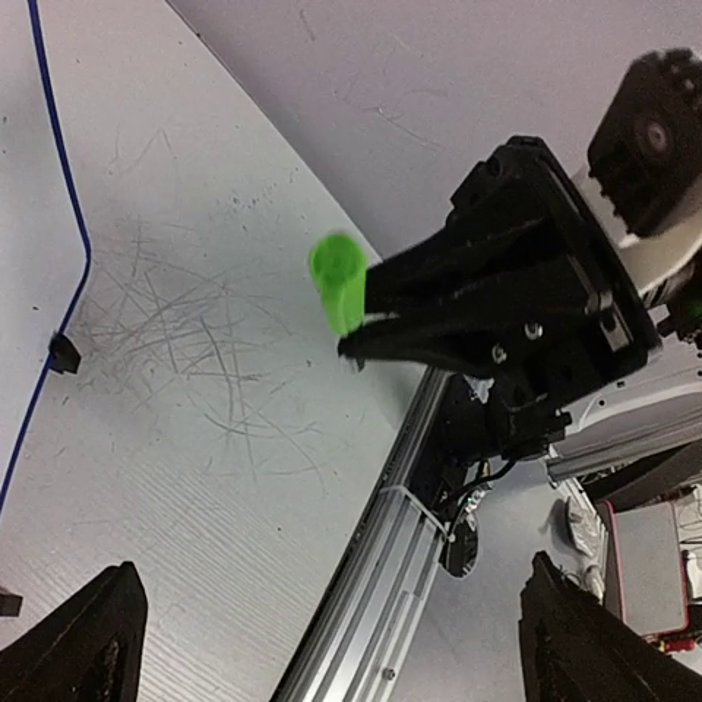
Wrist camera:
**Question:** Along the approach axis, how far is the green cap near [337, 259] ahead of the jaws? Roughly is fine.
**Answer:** 4cm

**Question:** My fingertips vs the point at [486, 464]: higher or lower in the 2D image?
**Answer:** lower

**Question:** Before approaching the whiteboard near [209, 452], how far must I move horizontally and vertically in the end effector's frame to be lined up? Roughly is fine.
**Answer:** left: 10cm, down: 15cm

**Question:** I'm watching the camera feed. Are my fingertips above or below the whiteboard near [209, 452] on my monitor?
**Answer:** below

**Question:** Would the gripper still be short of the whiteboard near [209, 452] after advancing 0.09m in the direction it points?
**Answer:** yep

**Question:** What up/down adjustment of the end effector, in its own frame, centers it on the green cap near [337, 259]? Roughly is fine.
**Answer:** up: 6cm

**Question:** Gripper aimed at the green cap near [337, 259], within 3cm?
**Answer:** nope

